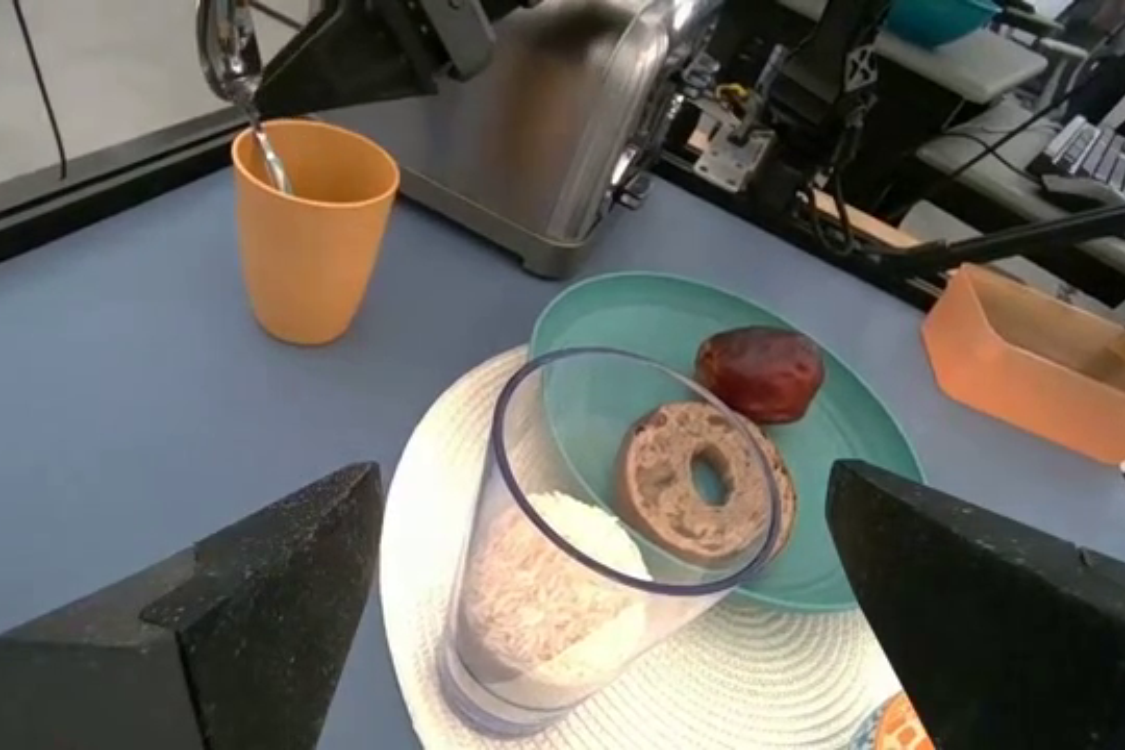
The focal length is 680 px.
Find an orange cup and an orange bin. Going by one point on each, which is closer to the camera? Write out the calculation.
Orange cup: at (309, 232), depth ≈ 32.5 cm
Orange bin: at (1040, 363), depth ≈ 52.1 cm
Comparison: 32.5 < 52.1
Closer to the camera: orange cup
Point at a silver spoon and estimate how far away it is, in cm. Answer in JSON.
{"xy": [230, 30], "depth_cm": 28.9}
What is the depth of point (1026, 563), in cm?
6.9
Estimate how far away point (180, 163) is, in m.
0.446
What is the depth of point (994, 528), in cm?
7.8
